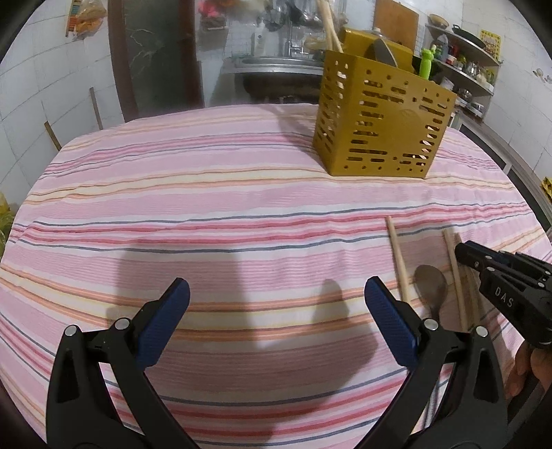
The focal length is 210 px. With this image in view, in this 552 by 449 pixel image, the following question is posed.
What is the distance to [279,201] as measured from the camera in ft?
0.611

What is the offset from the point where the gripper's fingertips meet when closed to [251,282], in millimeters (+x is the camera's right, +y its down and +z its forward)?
(-16, 7, 6)

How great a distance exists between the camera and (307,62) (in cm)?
92.0

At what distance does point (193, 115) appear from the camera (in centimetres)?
30.7

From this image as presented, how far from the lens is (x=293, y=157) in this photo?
233 millimetres

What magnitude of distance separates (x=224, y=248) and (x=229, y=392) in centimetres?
10.0

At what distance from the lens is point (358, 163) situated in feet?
0.696

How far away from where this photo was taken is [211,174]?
0.672ft

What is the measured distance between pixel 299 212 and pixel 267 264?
55mm

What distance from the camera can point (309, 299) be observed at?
0.131 m

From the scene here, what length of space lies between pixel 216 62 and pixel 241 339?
149.6 centimetres

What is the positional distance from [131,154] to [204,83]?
1.285 metres

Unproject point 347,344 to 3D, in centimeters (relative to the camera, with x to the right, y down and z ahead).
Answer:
(4.5, 7.7, 11.1)

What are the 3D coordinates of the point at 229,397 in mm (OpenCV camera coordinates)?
(-26, 99, 86)

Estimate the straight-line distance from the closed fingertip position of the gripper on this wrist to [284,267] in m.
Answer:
0.017

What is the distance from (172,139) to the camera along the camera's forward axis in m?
0.254

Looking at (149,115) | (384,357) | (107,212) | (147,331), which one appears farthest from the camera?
(149,115)

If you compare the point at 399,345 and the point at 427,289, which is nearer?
the point at 399,345

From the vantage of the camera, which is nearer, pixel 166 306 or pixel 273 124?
pixel 166 306

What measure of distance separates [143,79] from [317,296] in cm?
165.7

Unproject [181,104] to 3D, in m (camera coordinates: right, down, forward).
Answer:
(-0.669, -0.820, 1.250)

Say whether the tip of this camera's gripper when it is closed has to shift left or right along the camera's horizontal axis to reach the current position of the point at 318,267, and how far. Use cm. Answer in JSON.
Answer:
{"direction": "right", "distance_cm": 3.1}

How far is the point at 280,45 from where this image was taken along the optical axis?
1018mm

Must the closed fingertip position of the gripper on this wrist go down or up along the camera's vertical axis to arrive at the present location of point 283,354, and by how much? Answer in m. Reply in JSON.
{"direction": "down", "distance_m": 0.044}

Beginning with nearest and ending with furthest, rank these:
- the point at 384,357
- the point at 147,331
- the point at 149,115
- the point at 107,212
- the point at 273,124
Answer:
1. the point at 147,331
2. the point at 384,357
3. the point at 107,212
4. the point at 273,124
5. the point at 149,115

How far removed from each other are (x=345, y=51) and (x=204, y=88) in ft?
4.456

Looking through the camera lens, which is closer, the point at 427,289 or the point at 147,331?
the point at 147,331
